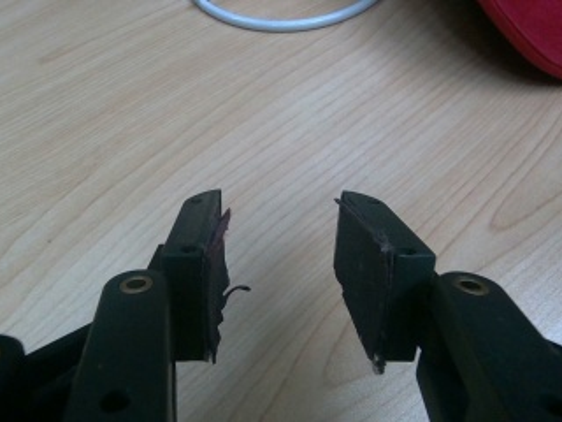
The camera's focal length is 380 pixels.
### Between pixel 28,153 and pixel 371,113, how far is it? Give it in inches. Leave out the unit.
6.6

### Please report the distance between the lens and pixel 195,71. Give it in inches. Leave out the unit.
7.9

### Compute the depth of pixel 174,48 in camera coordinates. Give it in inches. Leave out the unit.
8.3

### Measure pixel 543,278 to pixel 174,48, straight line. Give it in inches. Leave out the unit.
8.1

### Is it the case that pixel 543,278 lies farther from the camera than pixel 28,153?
no

